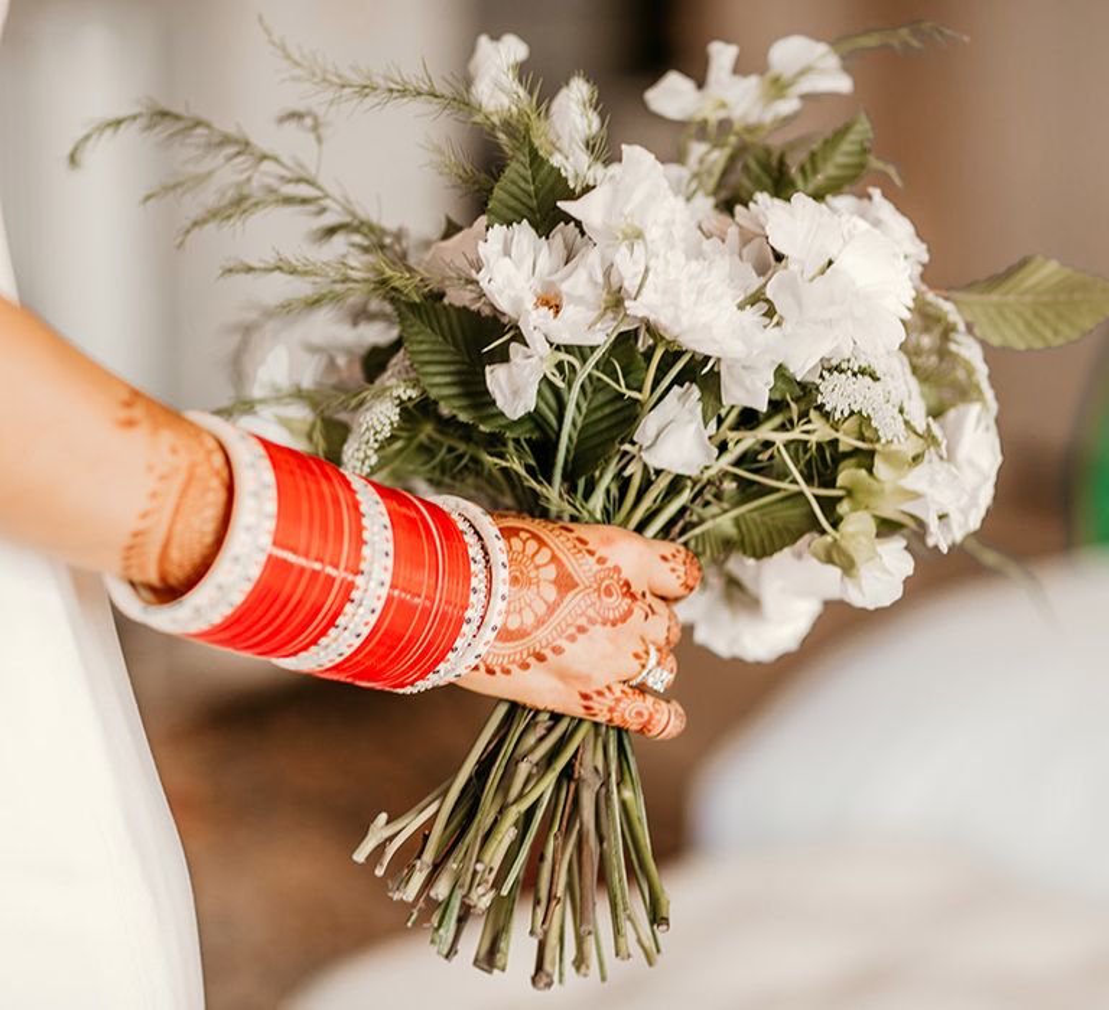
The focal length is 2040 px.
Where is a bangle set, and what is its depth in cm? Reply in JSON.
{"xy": [338, 573], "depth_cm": 71.3}
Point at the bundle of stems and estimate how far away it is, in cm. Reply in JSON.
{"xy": [524, 820], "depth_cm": 81.0}
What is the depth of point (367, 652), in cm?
73.3
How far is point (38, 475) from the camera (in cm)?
67.0
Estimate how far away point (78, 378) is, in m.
0.68
